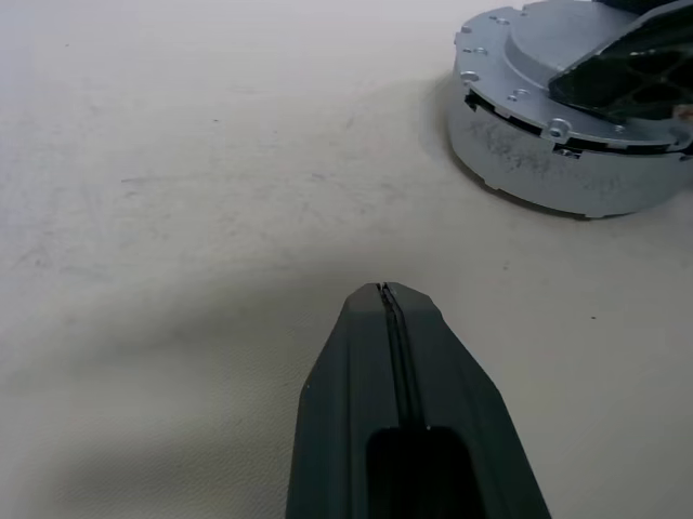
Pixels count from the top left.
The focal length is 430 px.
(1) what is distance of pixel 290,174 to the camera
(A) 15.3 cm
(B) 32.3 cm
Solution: (A) 15.3 cm
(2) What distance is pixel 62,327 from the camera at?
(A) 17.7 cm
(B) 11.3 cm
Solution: (B) 11.3 cm
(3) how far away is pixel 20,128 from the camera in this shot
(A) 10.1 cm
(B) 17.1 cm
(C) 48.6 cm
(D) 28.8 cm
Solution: (B) 17.1 cm
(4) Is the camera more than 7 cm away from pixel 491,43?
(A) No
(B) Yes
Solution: (B) Yes
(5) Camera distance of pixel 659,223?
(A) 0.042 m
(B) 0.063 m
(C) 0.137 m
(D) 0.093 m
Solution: (C) 0.137 m
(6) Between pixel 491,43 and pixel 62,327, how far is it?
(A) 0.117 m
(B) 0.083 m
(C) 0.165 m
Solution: (C) 0.165 m
